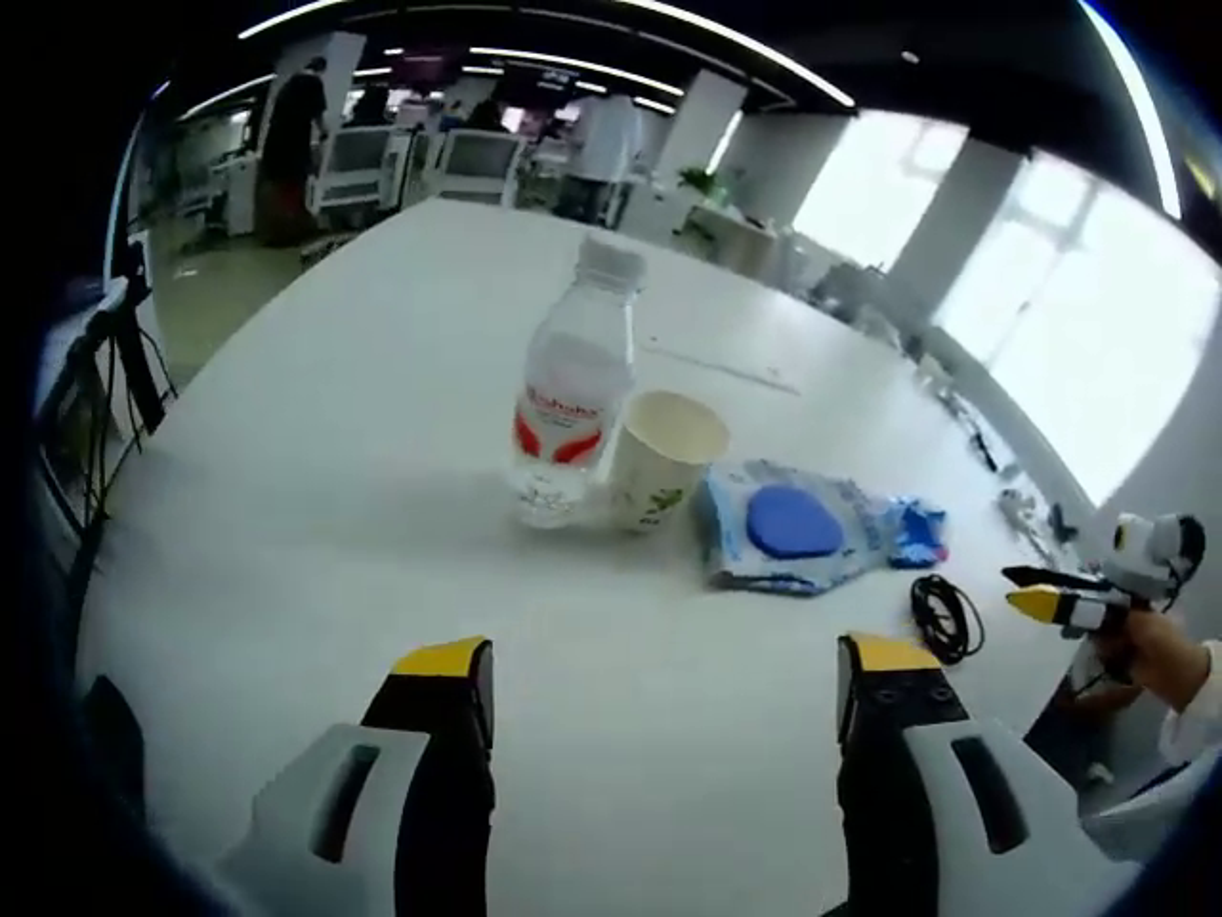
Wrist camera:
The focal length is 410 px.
Question: Is the red-and-white label at pixel (558, 430)'s center x pixel coordinate less than the blue disc at pixel (791, 526)'s?
[A] yes [B] no
Answer: [A]

Question: If the blue disc at pixel (791, 526) drifted to the left in the image and the red-and-white label at pixel (558, 430) didn't move, would the two get closer horizontally?
[A] no [B] yes
Answer: [B]

Question: Under the convention that brightness falls off with distance from the lens in a depth image, which object shows up more brightly, the red-and-white label at pixel (558, 430) or the blue disc at pixel (791, 526)?
[A] the blue disc [B] the red-and-white label
Answer: [B]

